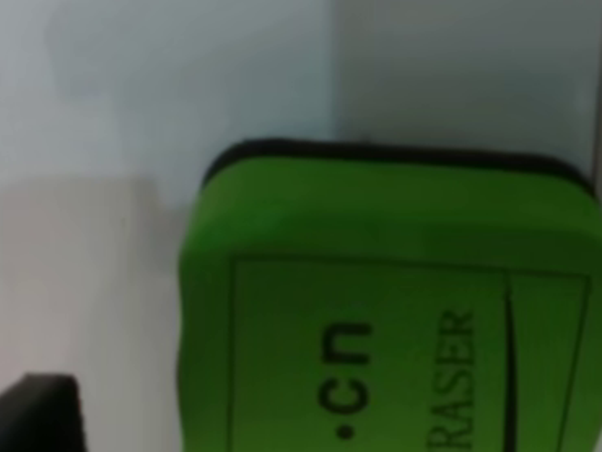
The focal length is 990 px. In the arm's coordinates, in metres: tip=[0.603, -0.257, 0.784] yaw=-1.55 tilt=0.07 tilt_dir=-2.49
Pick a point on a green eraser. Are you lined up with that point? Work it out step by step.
Green eraser: pixel (405, 314)
Going straight down, the gripper lands at: (410, 353)
Offset right in the image: about 0.000 m
Offset up in the image: about 0.006 m
Image right, in the arm's axes = (cos(yaw), sin(yaw)) = (cos(-1.55), sin(-1.55)) = (0.021, -1.000)
Image up, in the arm's axes = (-sin(yaw), cos(yaw)) = (1.000, 0.021)
Move = offset right * image right + offset up * image up = 0.000 * (0.021, -1.000) + 0.006 * (1.000, 0.021) = (0.006, 0.000) m
Goal = tip + move = (0.603, -0.257) + (0.006, 0.000) = (0.609, -0.257) m
Length of the move = sqrt(0.006^2 + 0.000^2) = 0.006 m
Lined up (within 0.02 m)? 0.006 < 0.02, so yes
